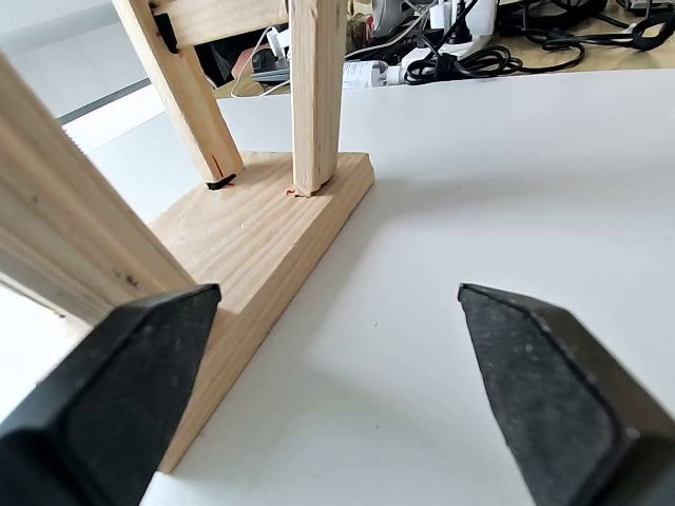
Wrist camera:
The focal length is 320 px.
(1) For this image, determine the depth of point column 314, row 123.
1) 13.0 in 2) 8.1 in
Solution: 2
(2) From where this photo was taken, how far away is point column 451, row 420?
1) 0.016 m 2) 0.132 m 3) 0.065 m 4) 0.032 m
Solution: 2
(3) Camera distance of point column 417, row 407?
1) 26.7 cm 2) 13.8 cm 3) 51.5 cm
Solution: 2
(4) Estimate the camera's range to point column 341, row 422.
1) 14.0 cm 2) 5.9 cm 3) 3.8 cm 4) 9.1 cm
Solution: 1
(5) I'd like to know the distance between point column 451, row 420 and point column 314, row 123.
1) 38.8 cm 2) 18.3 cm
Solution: 2
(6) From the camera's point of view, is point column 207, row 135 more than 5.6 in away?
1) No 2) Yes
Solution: 2
